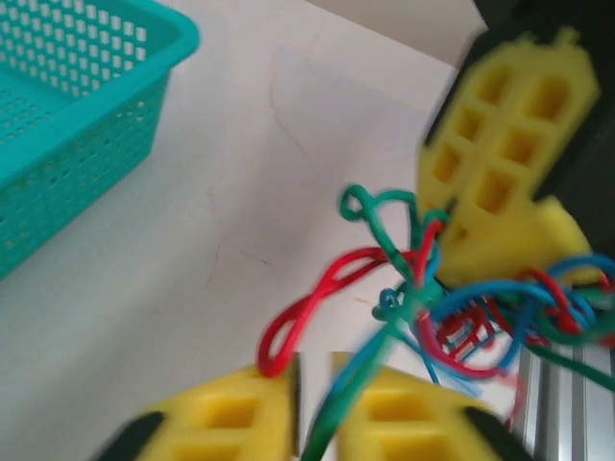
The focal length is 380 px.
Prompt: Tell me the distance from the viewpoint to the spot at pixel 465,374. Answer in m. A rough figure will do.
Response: 0.10 m

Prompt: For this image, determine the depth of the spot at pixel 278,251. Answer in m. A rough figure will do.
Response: 0.28 m

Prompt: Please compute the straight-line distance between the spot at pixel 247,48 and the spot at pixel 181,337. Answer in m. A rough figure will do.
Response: 0.36 m

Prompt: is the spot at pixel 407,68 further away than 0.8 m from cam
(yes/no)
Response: no

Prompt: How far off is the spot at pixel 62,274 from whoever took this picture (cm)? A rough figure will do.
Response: 24 cm

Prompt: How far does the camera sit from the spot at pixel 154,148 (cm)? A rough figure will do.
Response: 32 cm

